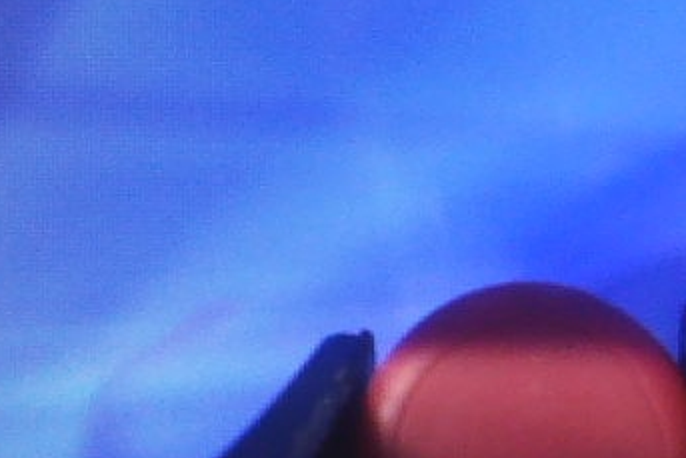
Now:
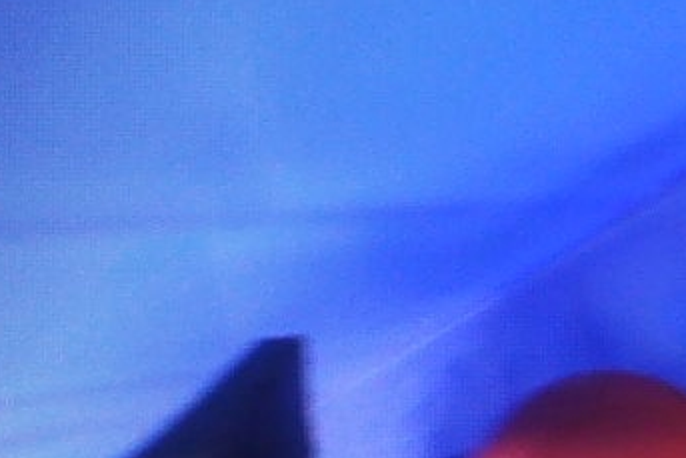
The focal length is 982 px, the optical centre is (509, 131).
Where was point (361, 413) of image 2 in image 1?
hidden
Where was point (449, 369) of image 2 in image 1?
hidden
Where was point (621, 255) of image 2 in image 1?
out of view
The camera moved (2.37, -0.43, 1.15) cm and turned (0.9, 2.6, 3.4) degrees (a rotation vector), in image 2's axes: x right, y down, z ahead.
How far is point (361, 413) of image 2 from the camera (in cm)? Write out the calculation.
Same point in image 1: hidden, so can't triangulate
Estimated depth ≈ 20.4 cm
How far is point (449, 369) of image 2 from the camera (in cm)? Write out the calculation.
Same point in image 1: hidden, so can't triangulate
Estimated depth ≈ 18.5 cm
